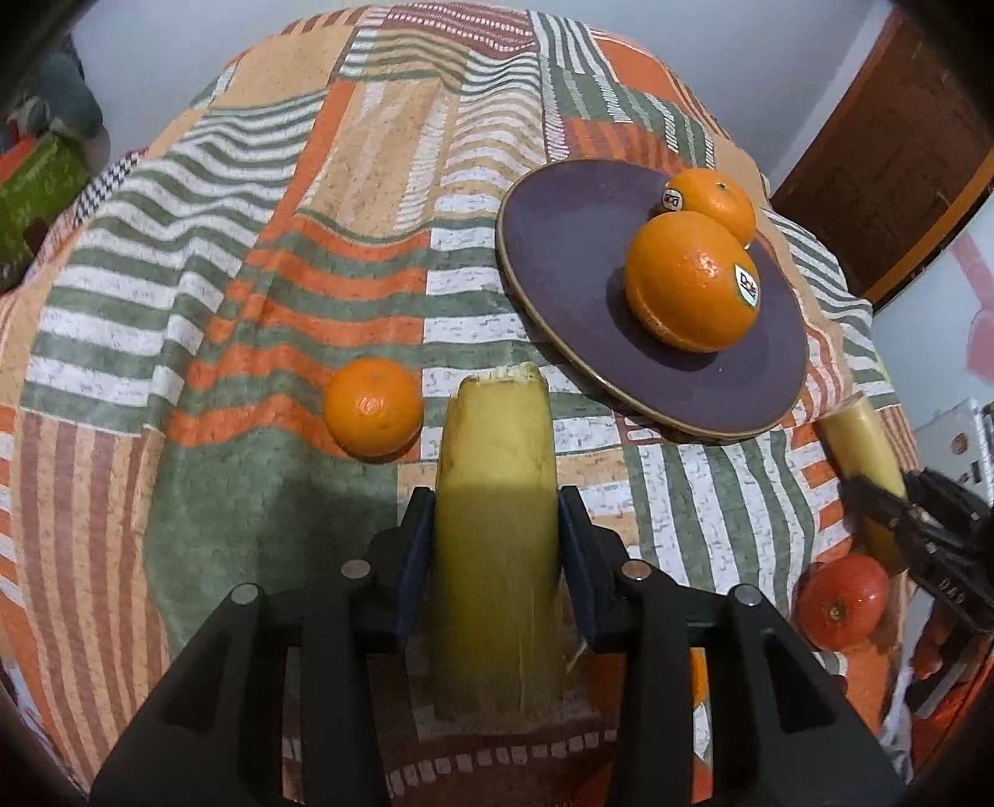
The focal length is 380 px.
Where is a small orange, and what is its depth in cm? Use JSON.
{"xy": [374, 407], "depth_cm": 11.7}
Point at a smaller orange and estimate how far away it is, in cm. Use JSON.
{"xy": [706, 192], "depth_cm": 17.1}
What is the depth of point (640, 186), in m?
0.210
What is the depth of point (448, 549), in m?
0.098
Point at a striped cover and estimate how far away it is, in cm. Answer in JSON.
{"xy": [305, 222], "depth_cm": 15.0}
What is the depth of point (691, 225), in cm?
13.5
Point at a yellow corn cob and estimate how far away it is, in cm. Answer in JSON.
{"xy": [498, 606], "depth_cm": 8.8}
